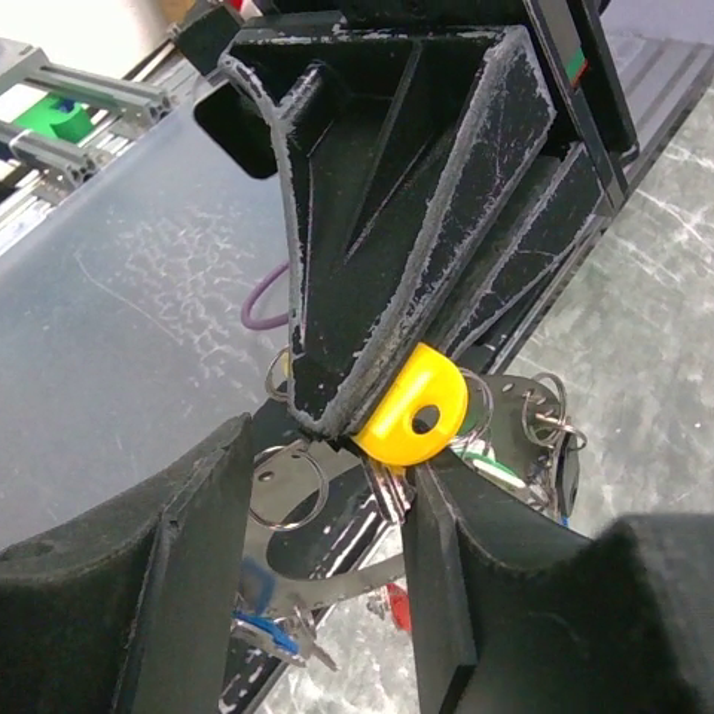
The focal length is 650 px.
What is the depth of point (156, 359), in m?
0.51
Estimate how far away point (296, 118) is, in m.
0.16
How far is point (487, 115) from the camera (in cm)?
11.4
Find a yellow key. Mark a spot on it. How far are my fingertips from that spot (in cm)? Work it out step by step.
Where the fingertips would meet: pixel (324, 435), depth ≈ 14.9 cm
Yellow key: pixel (427, 386), depth ≈ 11.5 cm
Ahead = object depth − fingertip depth = 11.5 − 14.9 = -3.4 cm
Right of the fingertips ≈ 2.0 cm
Down from the fingertips ≈ -1.3 cm
Straight-line distance = √(ahead² + right² + down²) = √((-3.4)² + 2.0² + (-1.3)²) = 4.2 cm
